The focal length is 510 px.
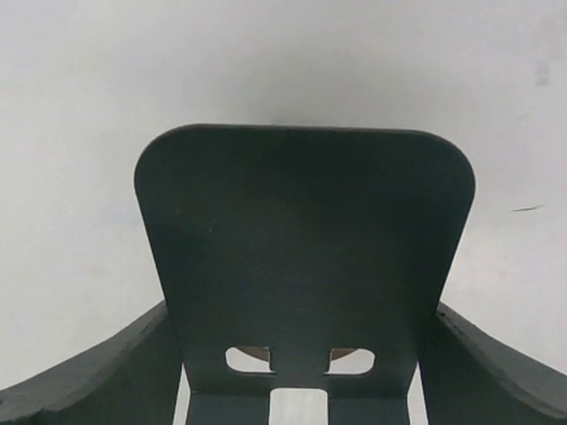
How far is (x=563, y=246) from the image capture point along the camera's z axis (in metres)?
0.252

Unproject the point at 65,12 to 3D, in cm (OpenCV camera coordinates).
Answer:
(-11.6, -10.7, 28.3)

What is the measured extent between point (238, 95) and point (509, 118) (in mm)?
140

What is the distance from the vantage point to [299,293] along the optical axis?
11.7 centimetres

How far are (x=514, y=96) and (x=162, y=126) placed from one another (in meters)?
0.183

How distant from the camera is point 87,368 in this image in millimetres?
92

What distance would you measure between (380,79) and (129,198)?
14.9 centimetres

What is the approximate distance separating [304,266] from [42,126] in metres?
0.231

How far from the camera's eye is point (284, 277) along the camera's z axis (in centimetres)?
11.4

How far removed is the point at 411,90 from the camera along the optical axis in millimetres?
261

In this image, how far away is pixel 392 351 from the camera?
0.130 m

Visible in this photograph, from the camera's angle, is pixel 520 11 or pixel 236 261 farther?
pixel 520 11

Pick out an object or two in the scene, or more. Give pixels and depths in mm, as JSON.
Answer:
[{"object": "phone stand", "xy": [304, 231], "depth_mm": 105}]

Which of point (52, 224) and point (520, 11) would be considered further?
point (52, 224)

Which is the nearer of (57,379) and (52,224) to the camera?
(57,379)

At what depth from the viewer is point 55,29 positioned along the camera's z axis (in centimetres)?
28.5

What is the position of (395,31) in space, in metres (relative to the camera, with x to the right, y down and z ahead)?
(0.057, -0.091, 0.261)

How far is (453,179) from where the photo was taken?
0.315 ft
